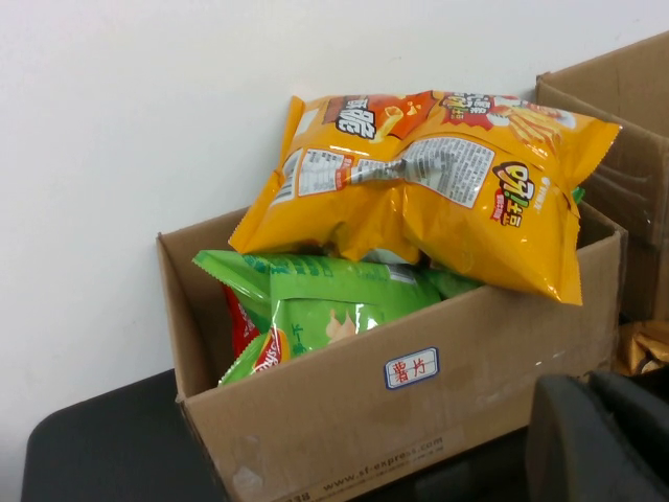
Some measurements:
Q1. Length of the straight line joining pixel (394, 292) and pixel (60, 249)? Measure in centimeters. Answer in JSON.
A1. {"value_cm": 28.8}

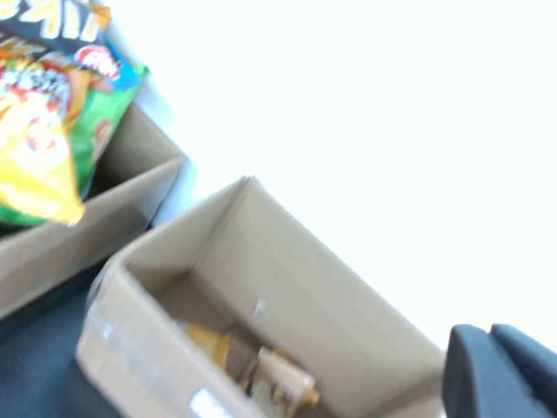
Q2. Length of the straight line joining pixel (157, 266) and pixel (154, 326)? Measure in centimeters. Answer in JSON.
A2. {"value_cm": 12.2}

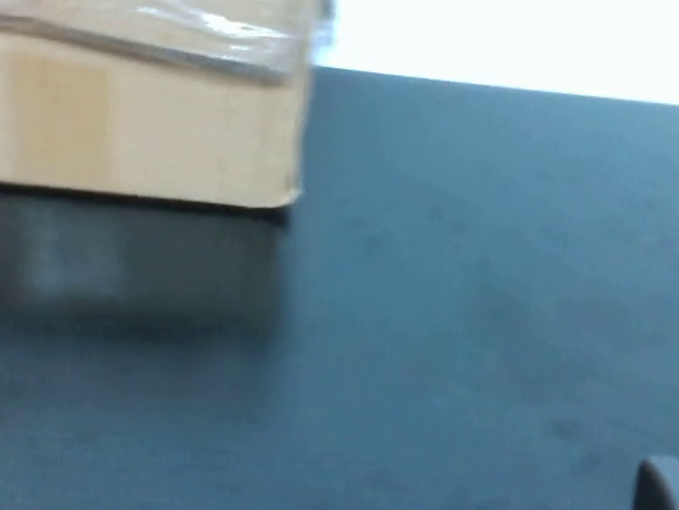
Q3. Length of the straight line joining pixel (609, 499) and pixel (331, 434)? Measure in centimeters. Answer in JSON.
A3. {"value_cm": 13.0}

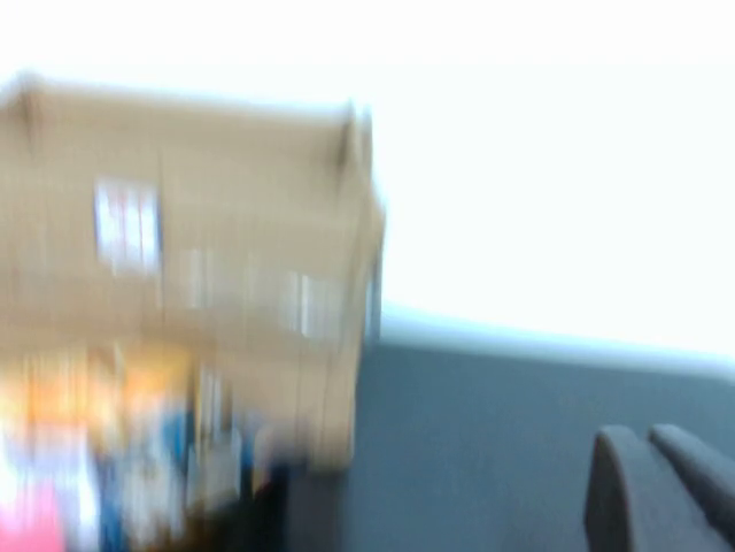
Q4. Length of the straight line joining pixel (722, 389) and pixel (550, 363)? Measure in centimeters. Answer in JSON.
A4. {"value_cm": 16.3}

